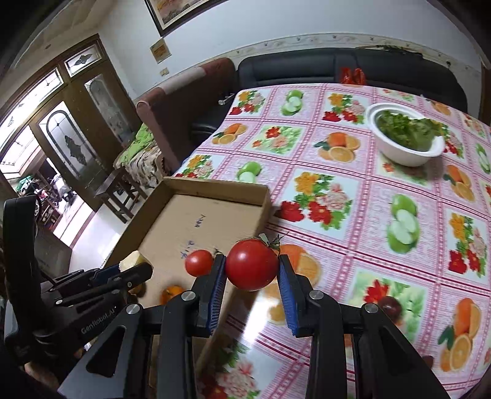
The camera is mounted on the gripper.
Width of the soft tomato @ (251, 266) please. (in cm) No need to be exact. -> That'd be about 3 cm.
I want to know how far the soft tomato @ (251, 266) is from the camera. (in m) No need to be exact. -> Maybe 0.11 m.
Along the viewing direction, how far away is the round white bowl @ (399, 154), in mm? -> It's about 199 mm away.
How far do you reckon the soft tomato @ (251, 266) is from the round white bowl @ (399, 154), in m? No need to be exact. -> ~0.26 m
